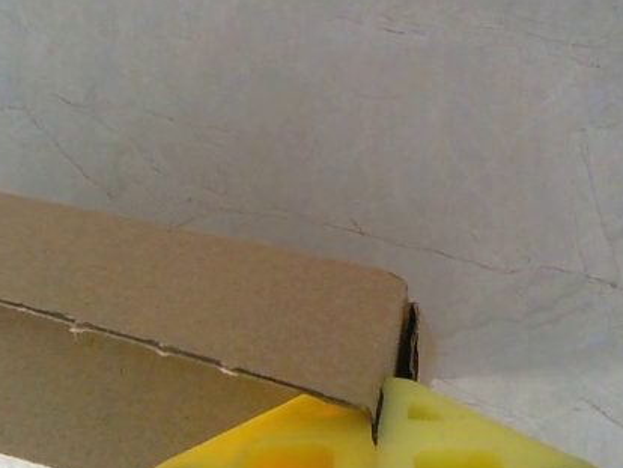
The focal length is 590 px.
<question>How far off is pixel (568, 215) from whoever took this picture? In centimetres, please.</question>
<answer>I'd say 21.1 cm.</answer>
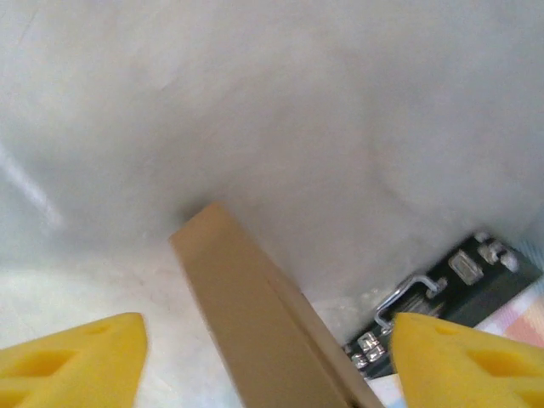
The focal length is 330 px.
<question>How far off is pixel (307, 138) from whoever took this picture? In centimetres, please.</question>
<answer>I'd say 22.9 cm.</answer>
